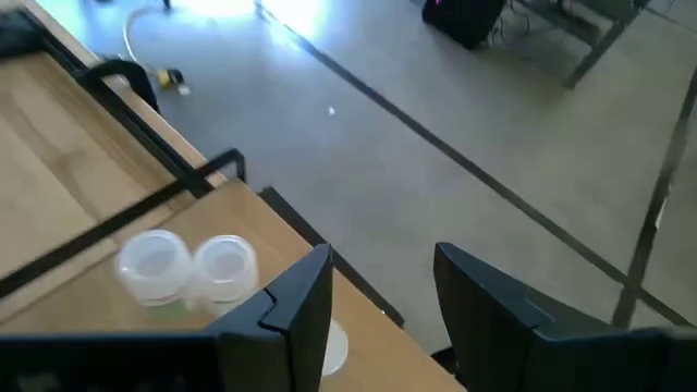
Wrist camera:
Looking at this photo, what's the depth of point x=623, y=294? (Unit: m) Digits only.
1.58
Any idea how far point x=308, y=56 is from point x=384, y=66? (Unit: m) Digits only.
0.46
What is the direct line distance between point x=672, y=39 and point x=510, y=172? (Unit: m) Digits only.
2.95
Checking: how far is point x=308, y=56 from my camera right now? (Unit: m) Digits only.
2.04
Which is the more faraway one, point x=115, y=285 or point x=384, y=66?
point x=384, y=66
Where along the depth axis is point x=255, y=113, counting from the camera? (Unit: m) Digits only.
1.70
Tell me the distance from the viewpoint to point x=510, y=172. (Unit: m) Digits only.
1.87
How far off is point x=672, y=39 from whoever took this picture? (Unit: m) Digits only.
3.32
